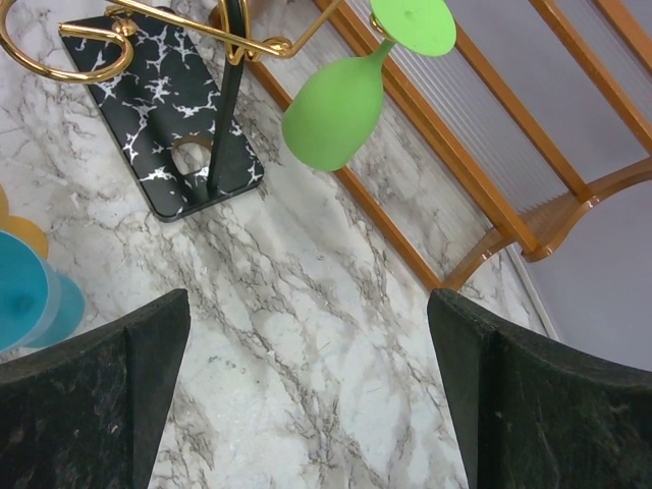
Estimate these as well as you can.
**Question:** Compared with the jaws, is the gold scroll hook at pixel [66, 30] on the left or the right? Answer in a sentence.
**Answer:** Horizontally, the gold scroll hook at pixel [66, 30] is offset from the gripper to the left.

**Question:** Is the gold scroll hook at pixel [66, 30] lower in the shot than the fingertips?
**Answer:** No.

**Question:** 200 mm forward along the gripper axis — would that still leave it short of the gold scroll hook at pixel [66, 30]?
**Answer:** No.

